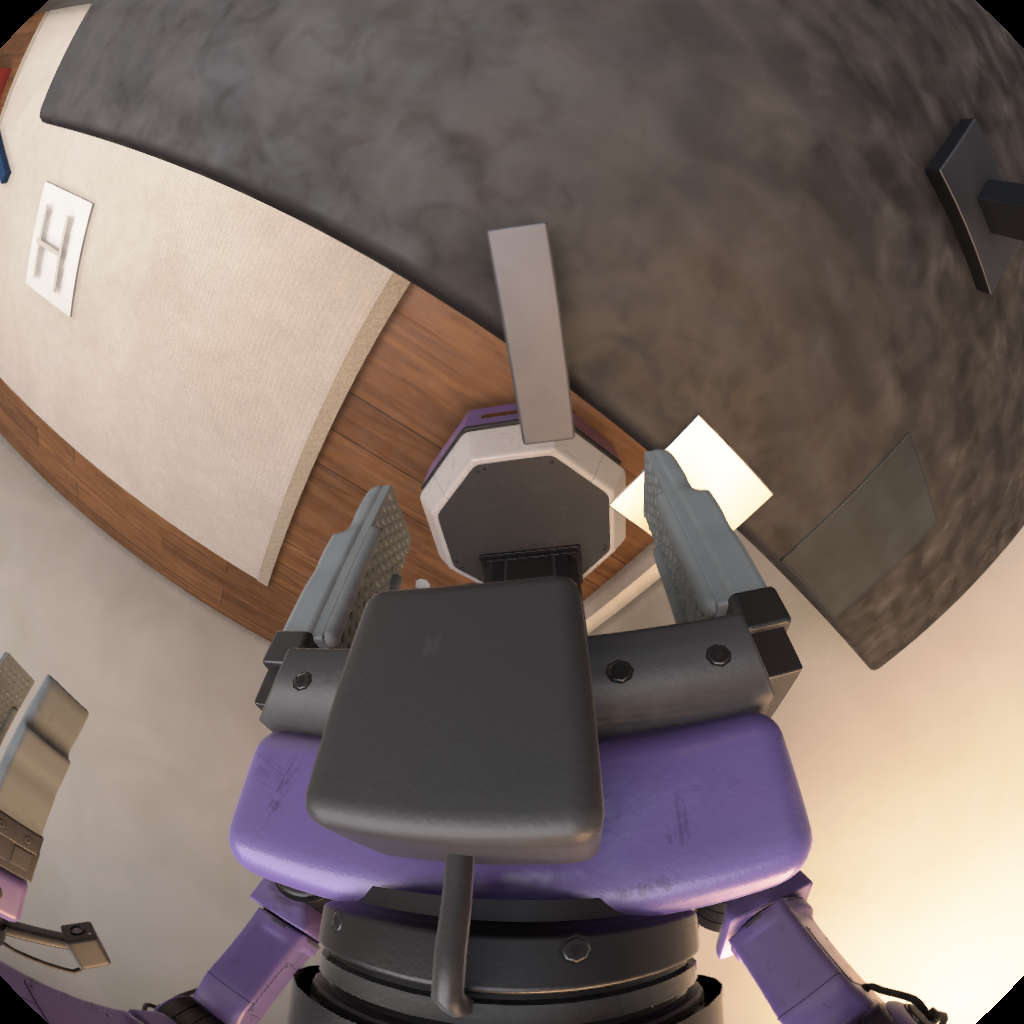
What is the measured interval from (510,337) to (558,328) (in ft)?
0.081

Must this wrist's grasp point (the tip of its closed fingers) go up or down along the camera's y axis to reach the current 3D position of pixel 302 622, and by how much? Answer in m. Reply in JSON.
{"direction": "down", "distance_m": 0.035}

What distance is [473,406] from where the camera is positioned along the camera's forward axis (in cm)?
105.8

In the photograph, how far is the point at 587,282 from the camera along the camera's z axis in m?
0.205

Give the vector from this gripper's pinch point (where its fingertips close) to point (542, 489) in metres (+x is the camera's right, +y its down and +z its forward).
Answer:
(0.064, -0.044, 0.748)

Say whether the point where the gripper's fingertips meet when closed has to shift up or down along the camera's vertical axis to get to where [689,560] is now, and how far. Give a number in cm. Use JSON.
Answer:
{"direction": "down", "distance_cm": 1.8}

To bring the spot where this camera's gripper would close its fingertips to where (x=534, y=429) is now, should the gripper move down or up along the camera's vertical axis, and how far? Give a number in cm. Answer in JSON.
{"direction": "up", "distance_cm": 4.1}

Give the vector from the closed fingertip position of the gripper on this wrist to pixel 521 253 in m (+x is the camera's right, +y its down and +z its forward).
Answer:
(0.002, -0.119, 0.016)

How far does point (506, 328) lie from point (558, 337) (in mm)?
27

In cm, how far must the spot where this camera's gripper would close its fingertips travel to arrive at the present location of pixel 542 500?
76.7

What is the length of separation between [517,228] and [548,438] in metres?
0.115

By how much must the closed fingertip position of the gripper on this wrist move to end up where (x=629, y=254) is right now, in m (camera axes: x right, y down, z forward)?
(0.062, -0.137, 0.035)

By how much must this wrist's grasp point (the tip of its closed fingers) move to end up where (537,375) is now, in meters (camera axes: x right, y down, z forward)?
(0.010, -0.066, 0.052)

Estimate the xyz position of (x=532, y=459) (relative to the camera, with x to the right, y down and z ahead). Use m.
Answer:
(0.043, -0.110, 0.864)

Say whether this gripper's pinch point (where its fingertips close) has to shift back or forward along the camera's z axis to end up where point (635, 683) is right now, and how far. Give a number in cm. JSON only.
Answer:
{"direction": "back", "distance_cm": 9.6}

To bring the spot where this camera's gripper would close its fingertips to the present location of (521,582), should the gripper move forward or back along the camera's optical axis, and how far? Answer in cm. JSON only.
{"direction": "back", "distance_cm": 10.2}

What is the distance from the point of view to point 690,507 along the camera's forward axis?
0.112 meters

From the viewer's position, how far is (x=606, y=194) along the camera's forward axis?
0.174 meters

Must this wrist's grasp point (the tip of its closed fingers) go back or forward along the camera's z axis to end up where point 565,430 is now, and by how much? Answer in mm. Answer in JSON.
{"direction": "forward", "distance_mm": 70}

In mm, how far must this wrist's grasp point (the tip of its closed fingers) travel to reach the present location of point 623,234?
160
